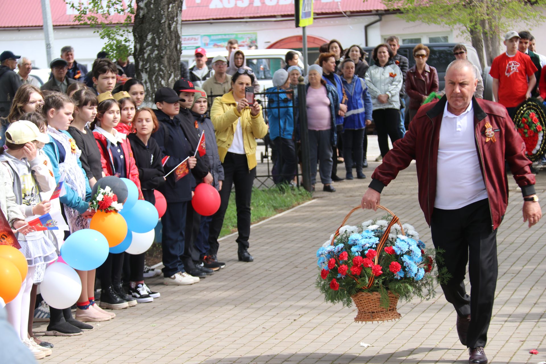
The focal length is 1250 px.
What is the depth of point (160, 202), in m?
12.207
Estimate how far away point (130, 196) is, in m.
10.864
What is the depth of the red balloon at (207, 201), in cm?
1303.9
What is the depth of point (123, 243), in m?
11.001
